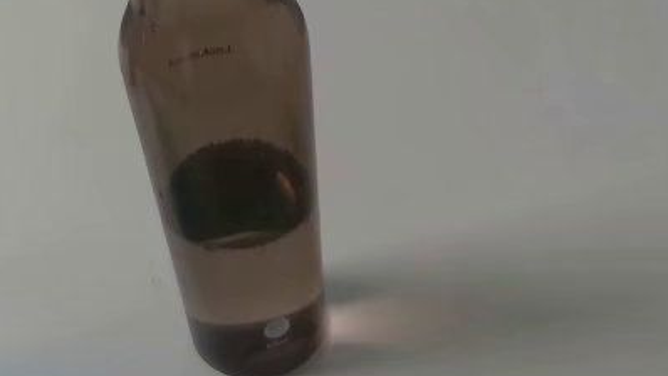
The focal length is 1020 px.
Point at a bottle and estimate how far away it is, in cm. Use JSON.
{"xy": [215, 54], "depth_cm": 31.8}
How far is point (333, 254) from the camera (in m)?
0.495
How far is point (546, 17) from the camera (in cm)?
60.7
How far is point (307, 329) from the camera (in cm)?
44.2
